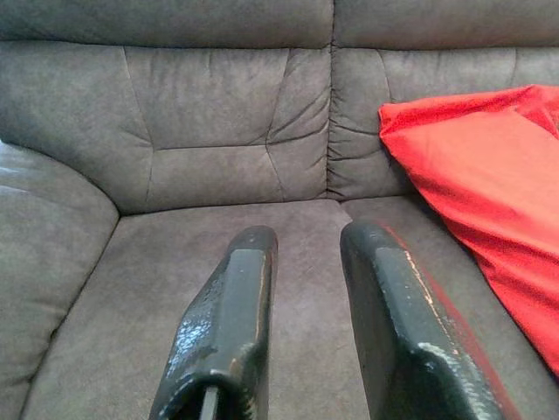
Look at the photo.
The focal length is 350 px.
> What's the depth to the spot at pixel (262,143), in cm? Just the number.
72.6
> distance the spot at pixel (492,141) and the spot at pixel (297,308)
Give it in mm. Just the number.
515
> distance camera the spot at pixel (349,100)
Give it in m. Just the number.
0.753
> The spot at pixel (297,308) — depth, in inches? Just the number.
18.6
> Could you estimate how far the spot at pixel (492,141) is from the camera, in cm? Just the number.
68.3
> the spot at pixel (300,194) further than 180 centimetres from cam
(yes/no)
No
